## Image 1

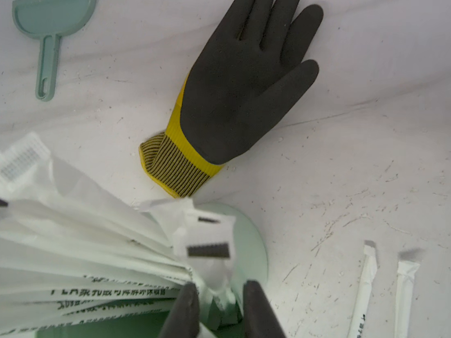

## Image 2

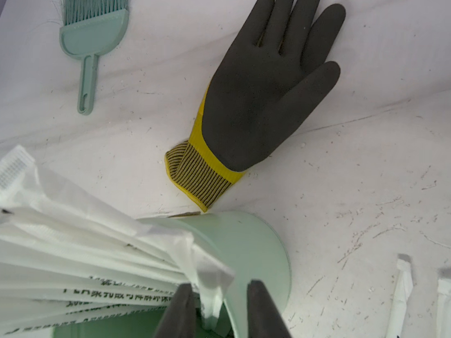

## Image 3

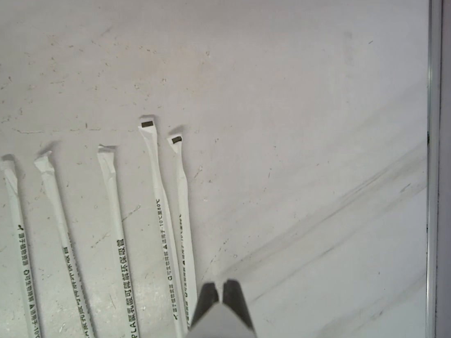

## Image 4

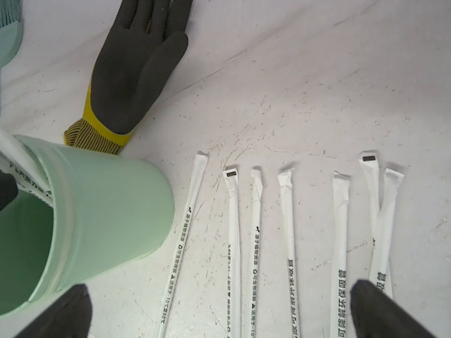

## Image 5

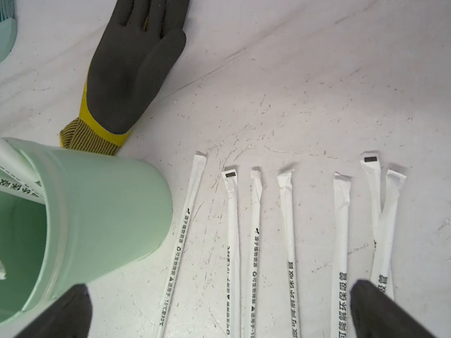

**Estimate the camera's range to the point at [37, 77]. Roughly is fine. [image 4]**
369 millimetres.

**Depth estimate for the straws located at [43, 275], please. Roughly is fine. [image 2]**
123 millimetres.

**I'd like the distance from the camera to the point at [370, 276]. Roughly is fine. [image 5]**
252 millimetres.

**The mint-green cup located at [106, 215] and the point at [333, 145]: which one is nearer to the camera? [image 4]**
The mint-green cup located at [106, 215].

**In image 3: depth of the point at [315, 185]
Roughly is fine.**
304 millimetres.

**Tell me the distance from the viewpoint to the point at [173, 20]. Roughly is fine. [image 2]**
331 millimetres.

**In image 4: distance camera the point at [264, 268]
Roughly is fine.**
279 millimetres.

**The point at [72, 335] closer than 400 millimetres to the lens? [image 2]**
Yes.

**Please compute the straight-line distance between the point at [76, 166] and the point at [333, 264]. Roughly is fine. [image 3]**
283 millimetres.

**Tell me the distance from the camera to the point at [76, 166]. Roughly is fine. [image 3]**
243 millimetres.

